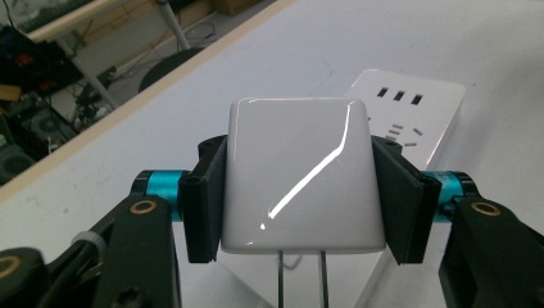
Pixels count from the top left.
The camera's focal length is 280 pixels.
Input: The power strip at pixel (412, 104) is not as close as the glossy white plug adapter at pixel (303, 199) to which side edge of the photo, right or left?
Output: Left.
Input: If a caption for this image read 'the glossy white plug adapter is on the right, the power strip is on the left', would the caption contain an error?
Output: Yes.
